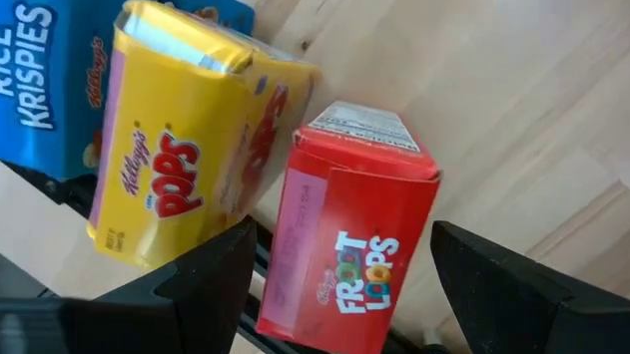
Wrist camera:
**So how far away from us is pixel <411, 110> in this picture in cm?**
approximately 19.1 cm

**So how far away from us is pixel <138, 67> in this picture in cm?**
approximately 8.1 cm

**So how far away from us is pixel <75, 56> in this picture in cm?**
approximately 9.6 cm

